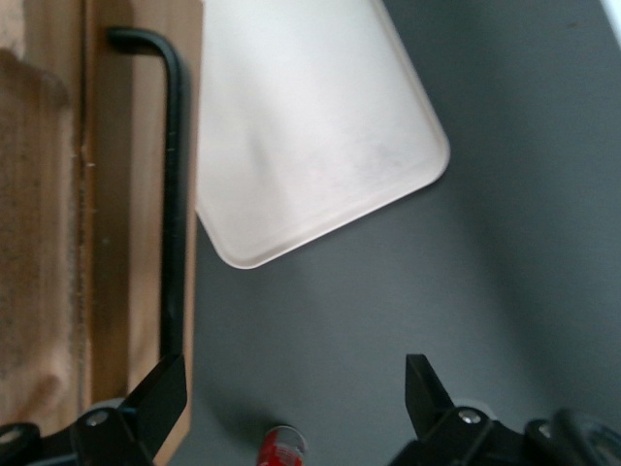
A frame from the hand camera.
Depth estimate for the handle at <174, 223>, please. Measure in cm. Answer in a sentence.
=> Relative to the camera, the handle at <174, 223> sits at a depth of 15 centimetres.
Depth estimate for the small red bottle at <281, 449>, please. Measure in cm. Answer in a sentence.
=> Relative to the camera, the small red bottle at <281, 449> sits at a depth of 41 centimetres.
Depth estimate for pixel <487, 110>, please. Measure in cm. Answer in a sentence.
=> Relative to the camera, pixel <487, 110> sits at a depth of 39 centimetres.
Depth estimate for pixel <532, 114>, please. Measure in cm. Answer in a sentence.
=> Relative to the camera, pixel <532, 114> sits at a depth of 38 centimetres.
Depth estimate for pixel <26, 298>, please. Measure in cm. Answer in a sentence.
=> Relative to the camera, pixel <26, 298> sits at a depth of 13 centimetres.
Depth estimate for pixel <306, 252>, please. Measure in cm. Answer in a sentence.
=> Relative to the camera, pixel <306, 252> sits at a depth of 42 centimetres.
